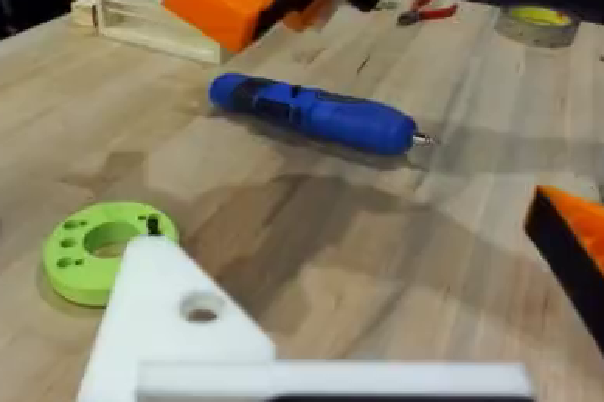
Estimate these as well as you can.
dist the tape roll at (x=541, y=27) to the green disc at (x=92, y=236): 0.653 m
the screwdriver at (x=361, y=123) len: 0.222 m
the screwdriver at (x=361, y=123) - width: 0.040 m
